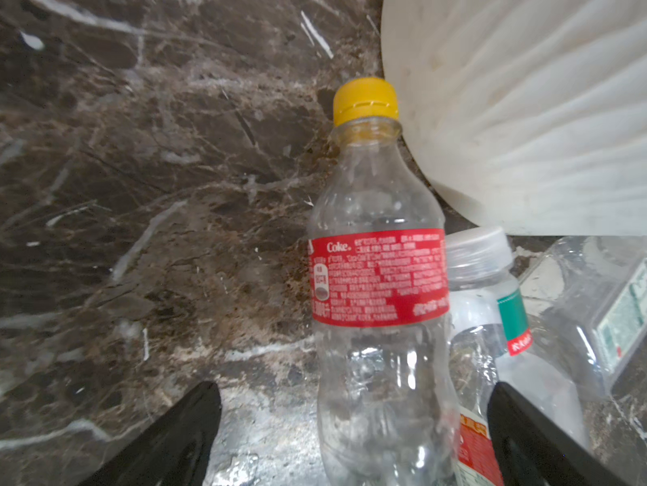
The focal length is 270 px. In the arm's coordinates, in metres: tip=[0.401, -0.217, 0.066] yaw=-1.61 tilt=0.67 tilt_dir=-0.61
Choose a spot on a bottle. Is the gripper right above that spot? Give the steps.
Bottle: pixel (387, 417)
Where the gripper would land: (331, 378)
Error right in the image: about 0.016 m
Error up in the image: about -0.011 m
Image right, in the arm's axes = (cos(yaw), sin(yaw)) = (cos(-1.61), sin(-1.61)) = (-0.039, -0.999)
Image up, in the arm's axes = (-sin(yaw), cos(yaw)) = (0.999, -0.039)
Move = error right * image right + error up * image up = 0.016 * (-0.039, -0.999) + (-0.011) * (0.999, -0.039) = (-0.012, -0.016) m
New position = tip + move = (0.401, -0.217) + (-0.012, -0.016) = (0.389, -0.233) m
Length of the move = sqrt((-0.012)^2 + (-0.016)^2) = 0.02000 m
Lined up (within 0.02 m)? 0.02000 >= 0.02, so no
